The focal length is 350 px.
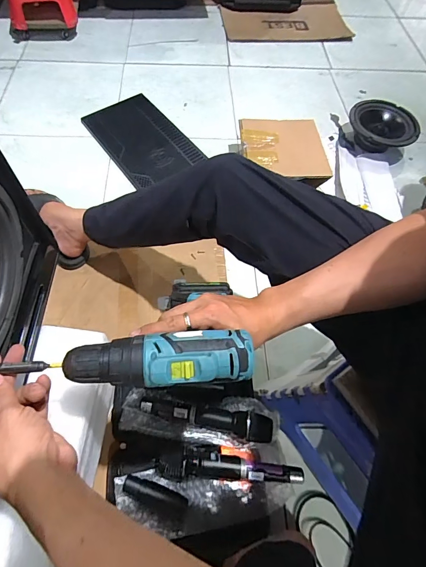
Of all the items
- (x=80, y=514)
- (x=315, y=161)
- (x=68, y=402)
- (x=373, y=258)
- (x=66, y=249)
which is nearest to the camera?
(x=80, y=514)

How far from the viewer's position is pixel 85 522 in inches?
11.58

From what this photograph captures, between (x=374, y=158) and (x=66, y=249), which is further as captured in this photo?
(x=374, y=158)

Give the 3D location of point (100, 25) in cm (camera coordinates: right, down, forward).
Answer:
(-49.5, -114.8, 129.2)

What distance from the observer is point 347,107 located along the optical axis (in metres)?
1.208

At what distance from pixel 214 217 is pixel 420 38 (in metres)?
1.754

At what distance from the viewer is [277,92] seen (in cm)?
123.3

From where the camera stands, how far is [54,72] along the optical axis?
1122mm

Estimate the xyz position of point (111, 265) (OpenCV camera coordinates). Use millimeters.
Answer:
(-256, -59, 852)

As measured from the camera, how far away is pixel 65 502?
0.298 metres

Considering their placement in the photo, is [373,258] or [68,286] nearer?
[373,258]

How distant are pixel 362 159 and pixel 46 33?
4.261 feet

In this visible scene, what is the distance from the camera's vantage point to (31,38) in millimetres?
1175

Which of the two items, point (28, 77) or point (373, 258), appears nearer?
point (373, 258)

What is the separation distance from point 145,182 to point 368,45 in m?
1.253

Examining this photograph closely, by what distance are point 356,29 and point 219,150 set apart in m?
1.061

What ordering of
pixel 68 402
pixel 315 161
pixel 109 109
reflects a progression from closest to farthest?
pixel 68 402 < pixel 315 161 < pixel 109 109

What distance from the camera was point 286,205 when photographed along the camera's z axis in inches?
18.97

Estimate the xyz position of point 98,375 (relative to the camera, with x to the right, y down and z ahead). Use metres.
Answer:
(-0.116, 0.085, 0.363)

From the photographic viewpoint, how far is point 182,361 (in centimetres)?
36.3

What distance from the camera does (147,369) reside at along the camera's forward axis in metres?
0.362

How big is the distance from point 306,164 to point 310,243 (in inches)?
19.81

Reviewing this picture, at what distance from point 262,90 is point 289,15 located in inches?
23.25
